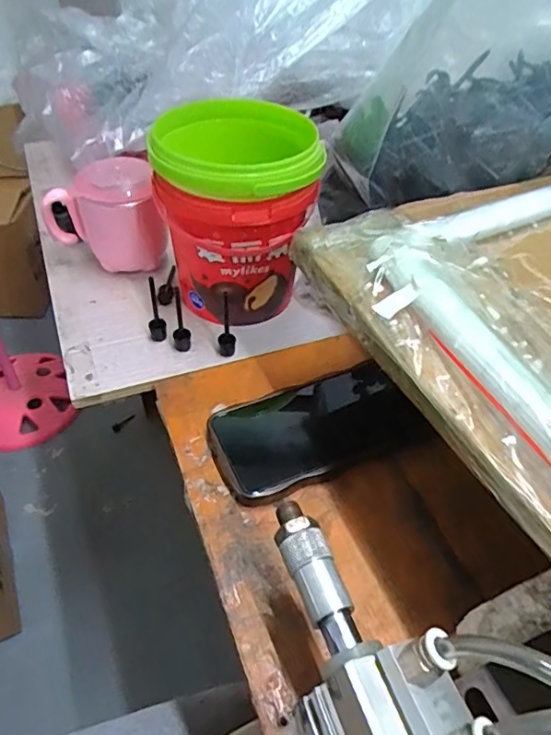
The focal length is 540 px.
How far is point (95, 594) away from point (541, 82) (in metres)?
1.071

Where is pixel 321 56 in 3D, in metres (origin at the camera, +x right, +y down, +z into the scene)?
(0.043, -0.294, 0.509)

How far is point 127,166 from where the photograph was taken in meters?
0.487

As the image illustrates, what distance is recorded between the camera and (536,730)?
181 mm

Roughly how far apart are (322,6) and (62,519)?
1.052 meters

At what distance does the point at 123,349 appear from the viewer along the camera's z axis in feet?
1.521

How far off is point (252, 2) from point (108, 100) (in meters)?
0.184

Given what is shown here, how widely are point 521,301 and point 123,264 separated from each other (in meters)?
0.375

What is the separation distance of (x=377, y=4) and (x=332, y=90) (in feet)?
0.267

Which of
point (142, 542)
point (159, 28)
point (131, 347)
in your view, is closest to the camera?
point (131, 347)

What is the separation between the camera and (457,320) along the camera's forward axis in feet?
0.895

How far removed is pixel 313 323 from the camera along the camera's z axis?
49.3 centimetres

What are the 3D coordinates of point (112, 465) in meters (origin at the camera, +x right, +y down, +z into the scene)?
(-0.368, 0.222, 1.216)

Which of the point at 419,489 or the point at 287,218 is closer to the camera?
the point at 419,489

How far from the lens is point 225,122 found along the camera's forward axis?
46.0cm

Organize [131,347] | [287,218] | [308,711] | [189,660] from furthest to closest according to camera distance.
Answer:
[189,660], [131,347], [287,218], [308,711]

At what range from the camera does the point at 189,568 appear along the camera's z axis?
1057 mm

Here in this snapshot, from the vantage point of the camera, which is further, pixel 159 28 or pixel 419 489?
pixel 159 28

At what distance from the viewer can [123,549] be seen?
109.1cm

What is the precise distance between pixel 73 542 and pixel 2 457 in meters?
0.279

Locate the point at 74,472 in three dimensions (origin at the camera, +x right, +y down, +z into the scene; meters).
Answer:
(-0.456, 0.239, 1.218)

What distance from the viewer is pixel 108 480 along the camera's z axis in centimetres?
119.0
